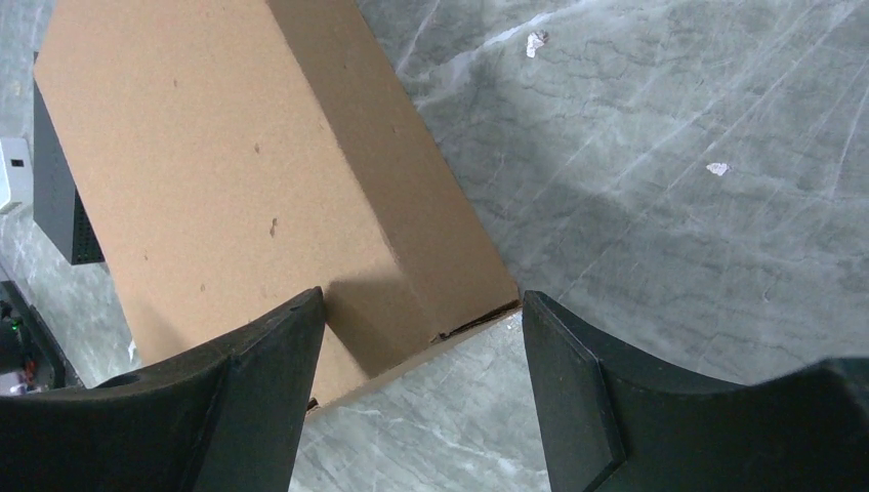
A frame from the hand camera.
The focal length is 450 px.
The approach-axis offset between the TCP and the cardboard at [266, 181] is 0.035 m.
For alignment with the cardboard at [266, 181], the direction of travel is left.
